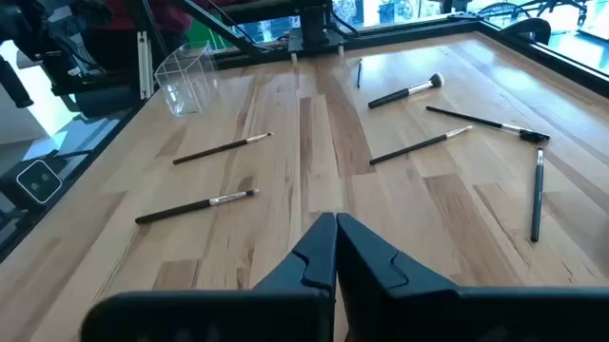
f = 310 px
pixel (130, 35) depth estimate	0.742 meters
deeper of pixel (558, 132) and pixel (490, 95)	pixel (490, 95)
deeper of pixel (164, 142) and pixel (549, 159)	pixel (164, 142)
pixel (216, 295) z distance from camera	0.035 meters
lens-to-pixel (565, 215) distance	0.270 meters
